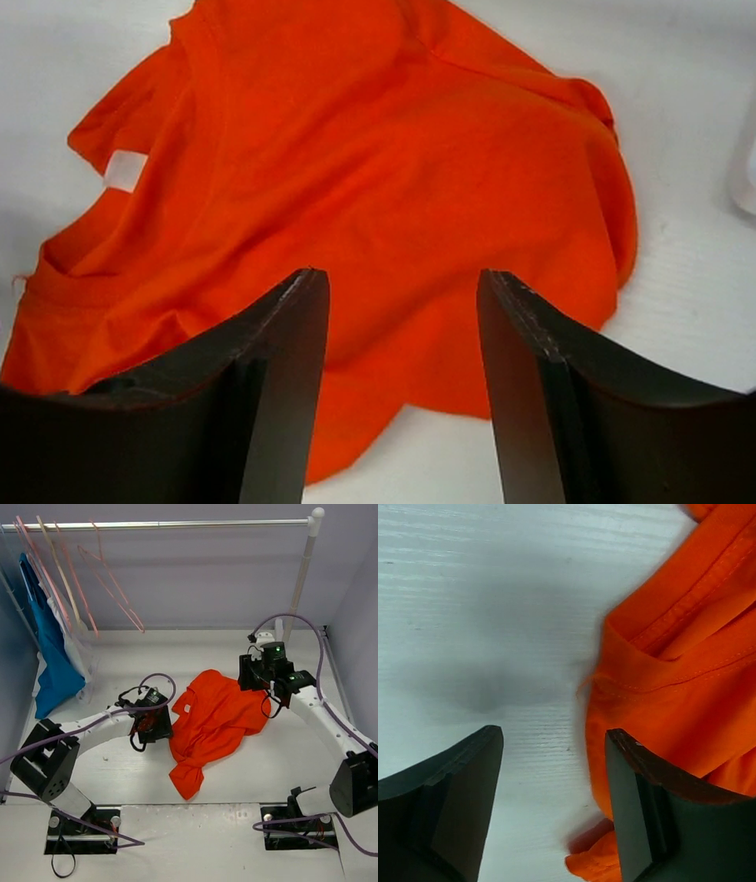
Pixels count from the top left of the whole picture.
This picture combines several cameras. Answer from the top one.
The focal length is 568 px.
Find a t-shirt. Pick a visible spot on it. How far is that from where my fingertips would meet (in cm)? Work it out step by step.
Where the fingertips would meet: pixel (401, 282), depth ≈ 14.9 cm
T-shirt: pixel (363, 133), depth ≈ 31.4 cm
Ahead = object depth - fingertip depth = 31.4 - 14.9 = 16.5 cm
Right of the fingertips ≈ -2.1 cm
Down from the fingertips ≈ -5.9 cm
Distance = √(ahead² + right² + down²) = √(16.5² + (-2.1)² + (-5.9)²) = 17.6 cm
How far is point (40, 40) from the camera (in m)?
0.37
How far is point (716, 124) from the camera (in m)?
0.32
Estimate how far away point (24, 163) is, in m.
0.36
